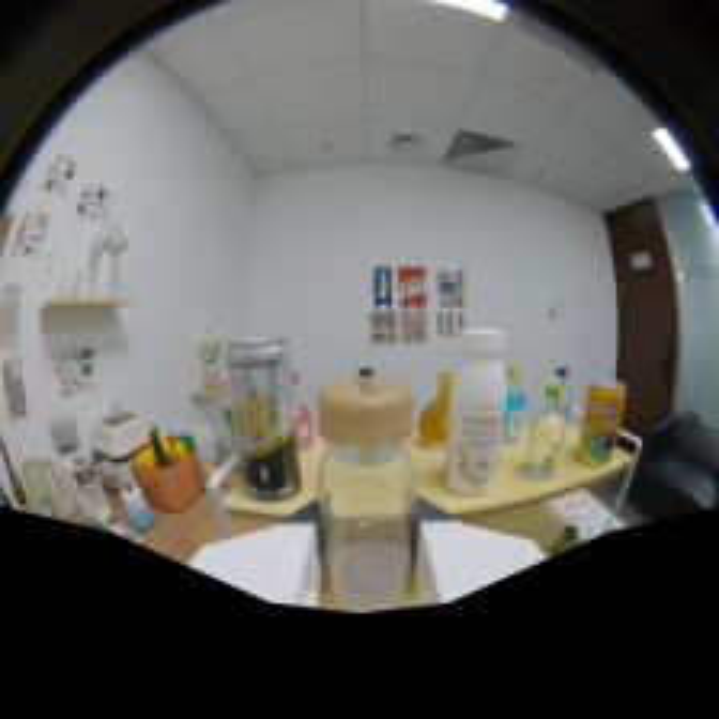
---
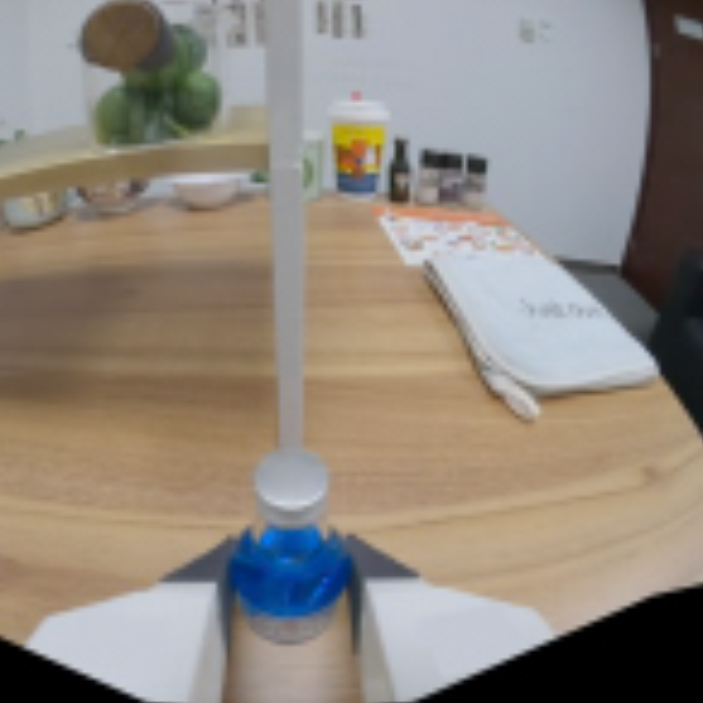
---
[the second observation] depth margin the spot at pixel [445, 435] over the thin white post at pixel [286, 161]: 5 inches
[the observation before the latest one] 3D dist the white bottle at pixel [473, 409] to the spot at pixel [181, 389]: 54 inches
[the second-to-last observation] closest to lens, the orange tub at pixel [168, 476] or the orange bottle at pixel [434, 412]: The orange bottle
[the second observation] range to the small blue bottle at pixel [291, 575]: 4 inches
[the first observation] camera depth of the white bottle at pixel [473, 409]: 8 inches
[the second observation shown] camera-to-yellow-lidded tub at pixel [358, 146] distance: 21 inches
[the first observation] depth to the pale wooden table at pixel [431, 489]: 10 inches
